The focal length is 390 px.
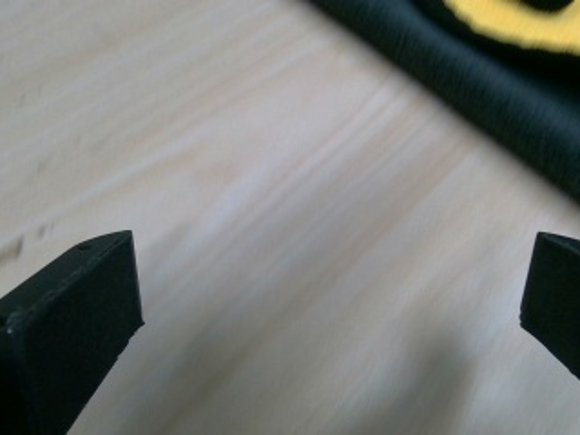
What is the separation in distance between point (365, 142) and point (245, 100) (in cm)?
4.9

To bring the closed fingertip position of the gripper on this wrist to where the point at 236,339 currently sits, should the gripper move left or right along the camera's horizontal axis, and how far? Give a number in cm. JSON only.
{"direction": "left", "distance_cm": 2.7}

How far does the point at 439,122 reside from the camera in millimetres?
148

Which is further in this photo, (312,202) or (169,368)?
(312,202)

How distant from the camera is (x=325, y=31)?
0.17m

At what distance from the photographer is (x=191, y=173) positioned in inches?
5.42

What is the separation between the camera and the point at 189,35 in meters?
0.17

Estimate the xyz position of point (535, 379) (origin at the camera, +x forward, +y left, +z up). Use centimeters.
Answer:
(10.9, -6.9, -4.6)

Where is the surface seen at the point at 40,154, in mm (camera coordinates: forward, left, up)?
(141, 89, 22)

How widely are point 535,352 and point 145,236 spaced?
0.404 feet

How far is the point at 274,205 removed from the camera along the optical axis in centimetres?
13.2

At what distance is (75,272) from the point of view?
65 mm

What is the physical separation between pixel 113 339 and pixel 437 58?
143mm

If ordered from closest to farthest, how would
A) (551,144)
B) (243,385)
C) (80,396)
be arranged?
1. (80,396)
2. (243,385)
3. (551,144)

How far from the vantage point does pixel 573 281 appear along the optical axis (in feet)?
0.24

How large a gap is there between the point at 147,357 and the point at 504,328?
10.4 cm

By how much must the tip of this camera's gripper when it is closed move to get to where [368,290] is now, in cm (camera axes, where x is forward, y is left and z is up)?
(0.7, -1.3, -1.5)

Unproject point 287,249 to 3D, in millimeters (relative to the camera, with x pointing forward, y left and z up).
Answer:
(126, 1, -10)

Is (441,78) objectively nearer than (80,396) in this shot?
No

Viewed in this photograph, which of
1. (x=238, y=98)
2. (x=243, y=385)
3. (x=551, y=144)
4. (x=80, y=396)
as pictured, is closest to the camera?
(x=80, y=396)

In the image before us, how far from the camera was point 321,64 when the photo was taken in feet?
0.53

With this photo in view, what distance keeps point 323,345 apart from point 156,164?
84 millimetres

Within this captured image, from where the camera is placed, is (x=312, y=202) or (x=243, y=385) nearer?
(x=243, y=385)

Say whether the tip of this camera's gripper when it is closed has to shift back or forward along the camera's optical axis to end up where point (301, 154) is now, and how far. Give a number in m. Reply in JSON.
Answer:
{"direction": "forward", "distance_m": 0.028}

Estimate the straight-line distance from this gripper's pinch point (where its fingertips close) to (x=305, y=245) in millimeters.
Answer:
14

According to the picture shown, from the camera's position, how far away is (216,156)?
14.1 cm
